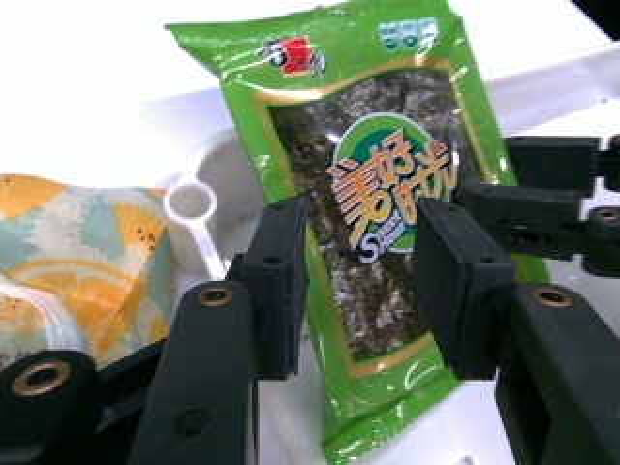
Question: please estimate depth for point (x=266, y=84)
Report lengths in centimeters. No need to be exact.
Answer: Around 13 centimeters

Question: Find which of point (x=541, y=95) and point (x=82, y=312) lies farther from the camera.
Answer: Point (x=541, y=95)

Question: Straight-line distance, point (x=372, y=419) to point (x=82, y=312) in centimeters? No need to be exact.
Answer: Around 9 centimeters

